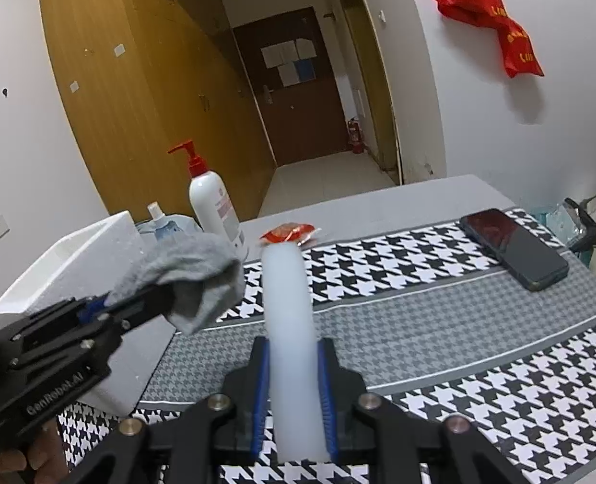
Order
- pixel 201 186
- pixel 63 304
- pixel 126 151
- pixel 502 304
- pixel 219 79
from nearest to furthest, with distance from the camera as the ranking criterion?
1. pixel 63 304
2. pixel 502 304
3. pixel 201 186
4. pixel 126 151
5. pixel 219 79

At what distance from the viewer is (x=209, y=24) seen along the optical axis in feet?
7.220

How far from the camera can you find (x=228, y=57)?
8.750ft

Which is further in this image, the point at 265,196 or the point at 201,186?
the point at 265,196

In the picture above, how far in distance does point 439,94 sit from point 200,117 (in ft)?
4.752

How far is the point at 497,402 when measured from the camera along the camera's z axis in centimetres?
16.2

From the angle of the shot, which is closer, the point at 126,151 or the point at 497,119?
the point at 497,119

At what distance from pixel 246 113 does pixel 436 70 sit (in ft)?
7.737

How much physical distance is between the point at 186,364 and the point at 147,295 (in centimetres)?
17.5

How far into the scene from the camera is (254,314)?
336 mm

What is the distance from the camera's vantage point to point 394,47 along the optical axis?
4.432 feet

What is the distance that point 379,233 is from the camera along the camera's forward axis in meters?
0.414

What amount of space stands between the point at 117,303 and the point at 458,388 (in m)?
0.249

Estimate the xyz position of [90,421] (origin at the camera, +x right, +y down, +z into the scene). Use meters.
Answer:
(-0.247, 0.205, 0.232)

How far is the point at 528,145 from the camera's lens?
110.1cm

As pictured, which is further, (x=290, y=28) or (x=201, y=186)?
(x=290, y=28)

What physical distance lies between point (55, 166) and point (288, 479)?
1.702 meters

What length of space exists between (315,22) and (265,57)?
31.20 inches

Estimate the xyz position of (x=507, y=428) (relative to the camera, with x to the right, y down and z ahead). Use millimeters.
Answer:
(156, 130, 140)

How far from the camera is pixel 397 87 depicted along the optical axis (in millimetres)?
1576

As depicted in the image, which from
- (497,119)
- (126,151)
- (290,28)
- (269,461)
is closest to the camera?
(269,461)

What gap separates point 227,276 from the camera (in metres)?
0.170

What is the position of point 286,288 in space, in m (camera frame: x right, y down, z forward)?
(-0.005, 0.021, 0.136)
